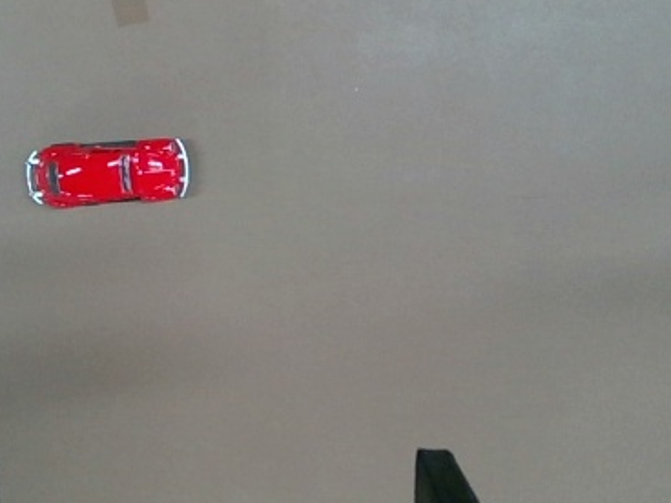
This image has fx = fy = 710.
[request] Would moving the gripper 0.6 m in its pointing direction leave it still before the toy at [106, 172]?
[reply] No
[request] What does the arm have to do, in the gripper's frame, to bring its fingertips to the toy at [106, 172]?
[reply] 96 mm left; 52 mm up; 343 mm forward
